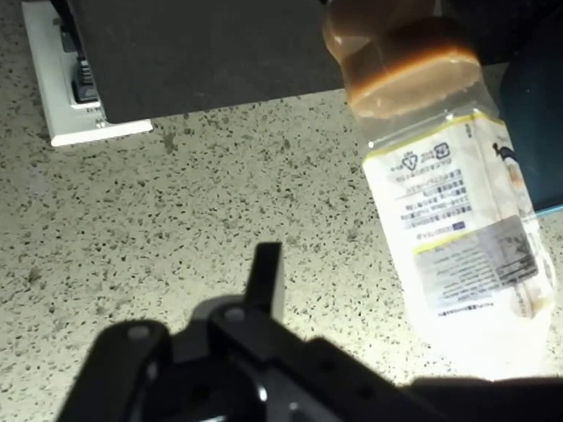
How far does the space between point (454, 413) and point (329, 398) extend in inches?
0.78

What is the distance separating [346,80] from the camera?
0.249 m

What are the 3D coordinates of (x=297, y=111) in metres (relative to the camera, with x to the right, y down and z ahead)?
(0.014, -0.084, 0.455)

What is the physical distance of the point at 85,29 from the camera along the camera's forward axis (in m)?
0.243

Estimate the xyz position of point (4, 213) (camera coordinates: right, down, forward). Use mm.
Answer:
(-190, 2, 392)

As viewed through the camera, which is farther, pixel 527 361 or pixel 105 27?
pixel 105 27

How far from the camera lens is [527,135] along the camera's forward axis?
30.9 cm

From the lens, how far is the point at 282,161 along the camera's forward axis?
441mm

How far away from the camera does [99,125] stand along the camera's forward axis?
415mm

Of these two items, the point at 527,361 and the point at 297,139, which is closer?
the point at 527,361

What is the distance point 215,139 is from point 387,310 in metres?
0.194

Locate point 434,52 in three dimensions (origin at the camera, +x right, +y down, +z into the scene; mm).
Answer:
(64, -67, 222)

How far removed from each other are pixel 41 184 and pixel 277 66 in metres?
0.197

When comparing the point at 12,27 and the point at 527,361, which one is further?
the point at 12,27

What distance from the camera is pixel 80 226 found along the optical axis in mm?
400

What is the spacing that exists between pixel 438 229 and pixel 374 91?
0.219 feet

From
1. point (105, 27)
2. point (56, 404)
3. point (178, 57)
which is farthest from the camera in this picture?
point (56, 404)

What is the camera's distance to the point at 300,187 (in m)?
0.439

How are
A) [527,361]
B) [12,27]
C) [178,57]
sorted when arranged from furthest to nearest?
[12,27] > [178,57] > [527,361]

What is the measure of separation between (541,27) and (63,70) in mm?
344

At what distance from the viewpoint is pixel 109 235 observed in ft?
1.320

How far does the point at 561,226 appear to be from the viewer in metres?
0.488

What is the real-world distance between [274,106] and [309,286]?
152mm
